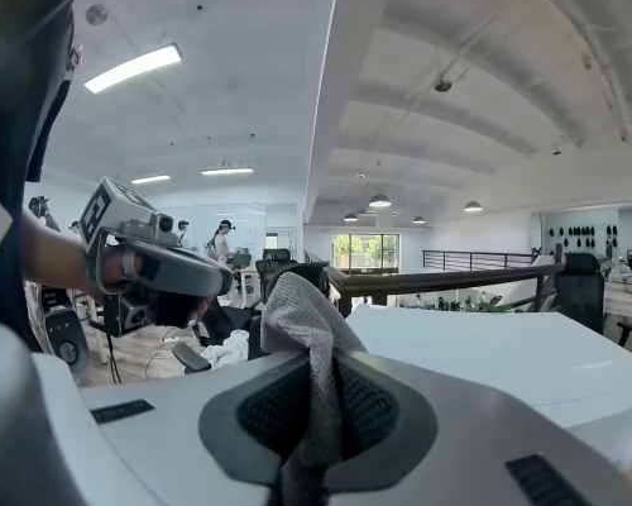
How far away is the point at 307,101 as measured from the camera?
2.854m

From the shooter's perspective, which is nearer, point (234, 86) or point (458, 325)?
point (458, 325)

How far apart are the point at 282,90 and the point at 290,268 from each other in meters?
3.344

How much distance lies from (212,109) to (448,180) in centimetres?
653.9

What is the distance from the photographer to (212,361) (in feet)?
3.008

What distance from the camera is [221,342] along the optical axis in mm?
1467

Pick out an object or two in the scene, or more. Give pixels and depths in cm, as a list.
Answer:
- grey knitted cloth [302, 313]: 10.8 cm

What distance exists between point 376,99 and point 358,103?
309 mm

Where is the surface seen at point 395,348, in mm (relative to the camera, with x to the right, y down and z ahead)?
(104, 128, 227)

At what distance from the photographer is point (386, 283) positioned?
77.1cm

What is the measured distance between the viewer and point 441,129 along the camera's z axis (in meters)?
3.087

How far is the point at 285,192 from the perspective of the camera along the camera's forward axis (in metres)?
4.949

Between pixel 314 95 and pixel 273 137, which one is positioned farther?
pixel 273 137

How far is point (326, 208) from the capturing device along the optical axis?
20.005ft

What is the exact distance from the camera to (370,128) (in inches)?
137.57

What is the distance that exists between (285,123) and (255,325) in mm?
4096

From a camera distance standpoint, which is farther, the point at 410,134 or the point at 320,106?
the point at 410,134

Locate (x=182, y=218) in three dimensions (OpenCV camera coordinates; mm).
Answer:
(-3682, -961, 4714)
